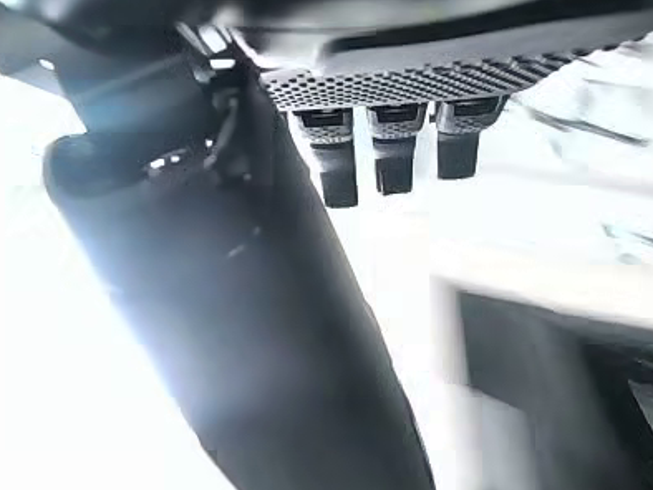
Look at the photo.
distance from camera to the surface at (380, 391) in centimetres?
8.3 cm.
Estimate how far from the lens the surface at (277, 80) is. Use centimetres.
7.2 cm.
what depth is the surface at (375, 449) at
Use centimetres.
8.4 cm.
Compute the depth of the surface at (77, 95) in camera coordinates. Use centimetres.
5.8 cm.
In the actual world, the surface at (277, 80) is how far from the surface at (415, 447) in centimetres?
6.9 cm.
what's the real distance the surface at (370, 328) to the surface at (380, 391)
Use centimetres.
1.0 cm.
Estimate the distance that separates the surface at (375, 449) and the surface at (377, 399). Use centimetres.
0.9 cm.
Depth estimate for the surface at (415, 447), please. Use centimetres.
9.3 cm.
